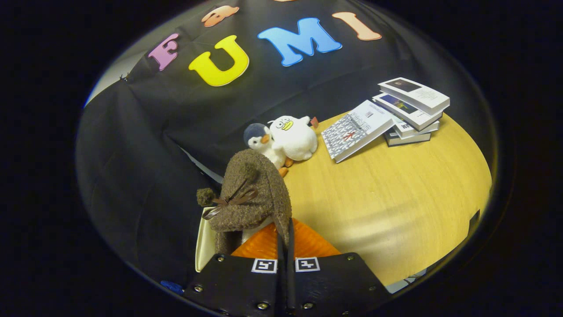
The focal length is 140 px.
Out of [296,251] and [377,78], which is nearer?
[296,251]

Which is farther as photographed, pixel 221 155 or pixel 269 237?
pixel 221 155

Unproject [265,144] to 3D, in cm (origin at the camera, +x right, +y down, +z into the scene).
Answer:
(-7.2, -8.1, 50.3)

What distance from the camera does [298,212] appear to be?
16.57 inches

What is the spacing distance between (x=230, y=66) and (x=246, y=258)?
880 millimetres

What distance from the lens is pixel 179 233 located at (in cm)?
66.8

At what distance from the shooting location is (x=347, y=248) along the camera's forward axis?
26.9 centimetres

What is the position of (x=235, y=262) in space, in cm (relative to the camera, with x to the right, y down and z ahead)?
(-3.1, 6.8, 6.3)

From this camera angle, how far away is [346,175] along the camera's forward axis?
41.4cm

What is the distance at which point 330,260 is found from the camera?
0.210 feet

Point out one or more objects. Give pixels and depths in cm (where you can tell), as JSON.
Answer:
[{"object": "ribbed orange panel", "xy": [308, 245], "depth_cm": 9.3}, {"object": "white duck", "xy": [294, 138], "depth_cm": 50.2}, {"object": "leaning book", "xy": [356, 130], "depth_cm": 42.5}, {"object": "round wooden table", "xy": [387, 198], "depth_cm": 29.2}, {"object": "cream wall", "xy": [203, 245]}, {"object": "penguin", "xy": [259, 141], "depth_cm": 48.8}]

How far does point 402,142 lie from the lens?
341 mm

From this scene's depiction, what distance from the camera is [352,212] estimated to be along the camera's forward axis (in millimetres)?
326

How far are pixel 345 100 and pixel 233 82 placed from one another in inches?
25.10

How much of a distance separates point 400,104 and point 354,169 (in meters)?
0.321

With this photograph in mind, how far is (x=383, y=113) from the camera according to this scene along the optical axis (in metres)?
0.359

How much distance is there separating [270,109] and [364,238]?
796 millimetres

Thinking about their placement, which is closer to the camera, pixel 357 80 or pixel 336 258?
pixel 336 258
